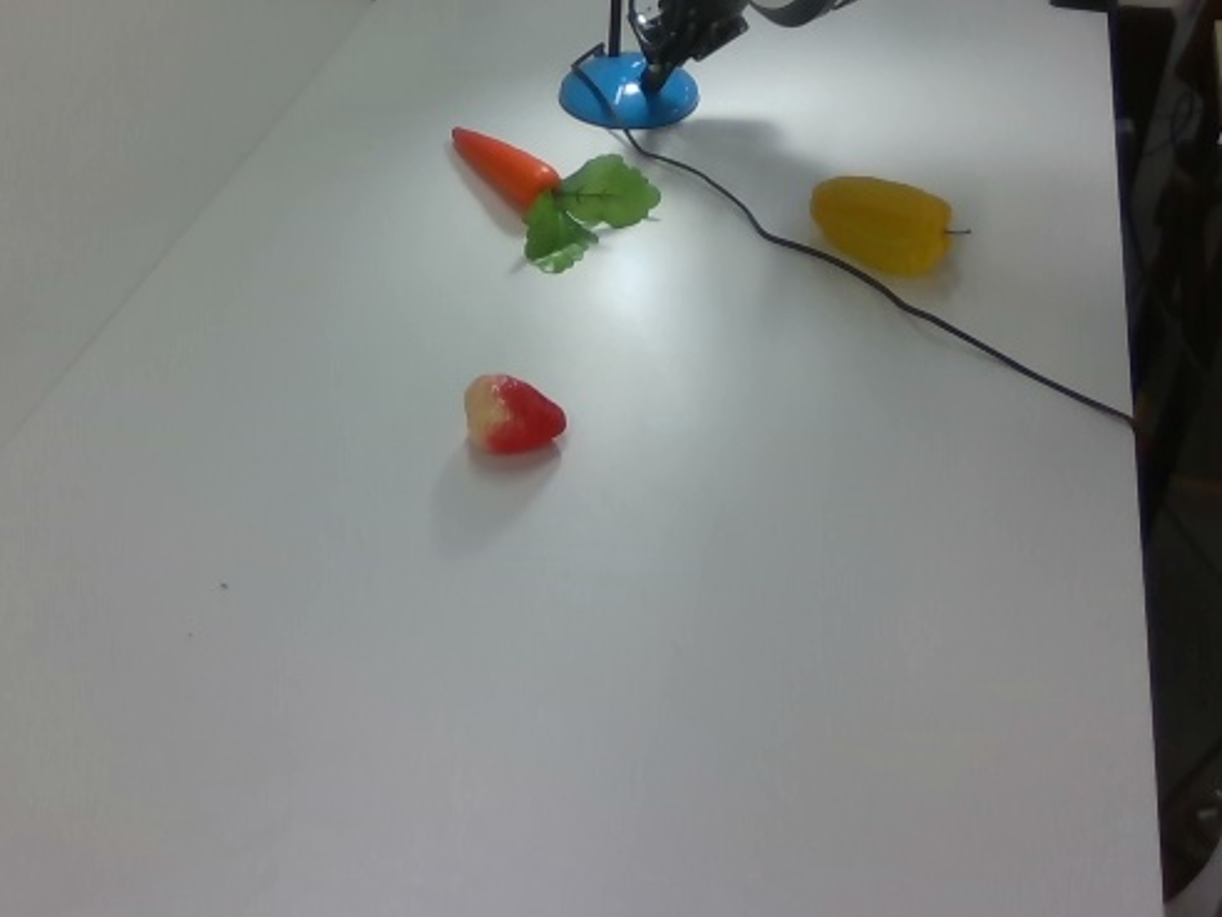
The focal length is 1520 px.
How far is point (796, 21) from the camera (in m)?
1.170
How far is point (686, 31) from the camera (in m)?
1.380
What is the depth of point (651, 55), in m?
1.409
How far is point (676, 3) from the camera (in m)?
1.356
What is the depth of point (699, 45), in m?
1.413
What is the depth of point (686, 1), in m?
1.347
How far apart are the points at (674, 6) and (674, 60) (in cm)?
8.7
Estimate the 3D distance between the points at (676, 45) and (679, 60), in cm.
3.5
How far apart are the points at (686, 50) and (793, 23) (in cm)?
24.7
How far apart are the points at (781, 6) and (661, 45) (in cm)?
27.8
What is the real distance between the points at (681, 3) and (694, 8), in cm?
1.3
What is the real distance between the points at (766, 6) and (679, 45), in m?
0.237
